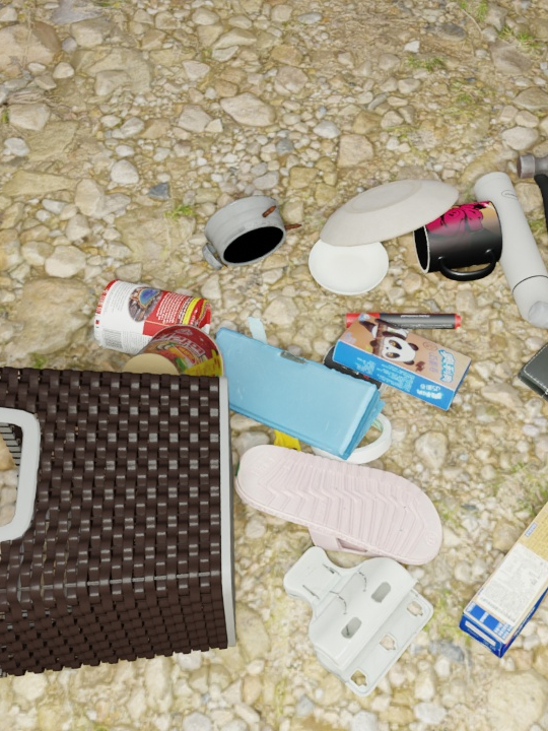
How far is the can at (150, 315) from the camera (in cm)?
113.2
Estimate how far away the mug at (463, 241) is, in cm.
120.7
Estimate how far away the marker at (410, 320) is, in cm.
118.6
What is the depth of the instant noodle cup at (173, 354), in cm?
103.6
